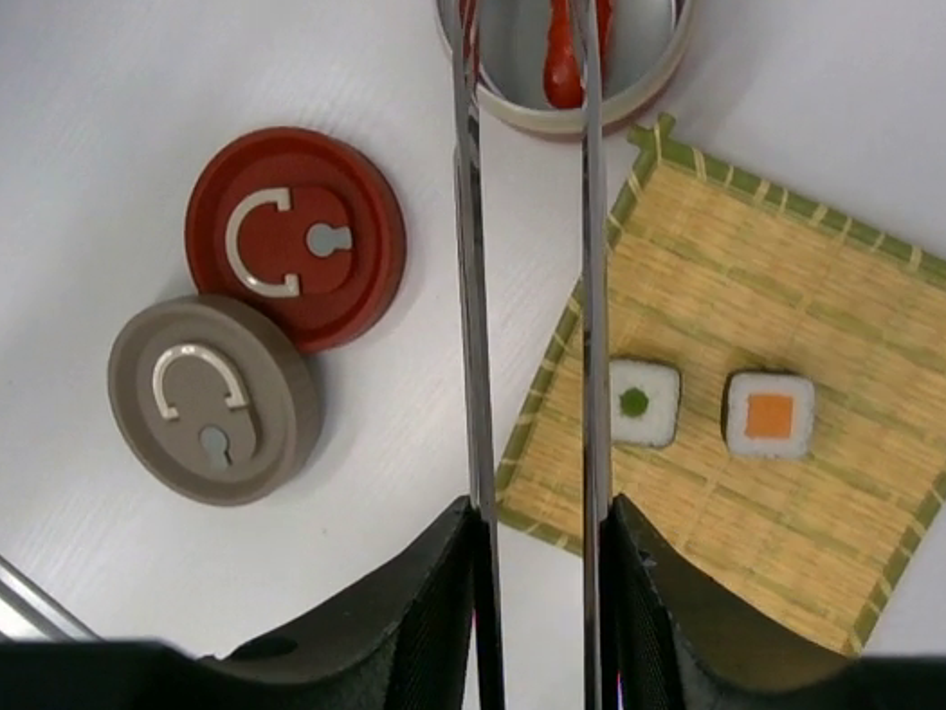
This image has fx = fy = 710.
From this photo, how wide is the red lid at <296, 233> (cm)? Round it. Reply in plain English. The width of the red lid at <296, 233> is 12 cm.
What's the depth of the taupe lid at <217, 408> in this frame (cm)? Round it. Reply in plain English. From the viewpoint of this photo, the taupe lid at <217, 408> is 37 cm away.
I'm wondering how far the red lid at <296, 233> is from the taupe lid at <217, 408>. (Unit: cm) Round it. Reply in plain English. The estimated distance from the red lid at <296, 233> to the taupe lid at <217, 408> is 10 cm.
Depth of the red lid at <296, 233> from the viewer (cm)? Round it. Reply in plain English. The red lid at <296, 233> lies at roughly 36 cm from the camera.
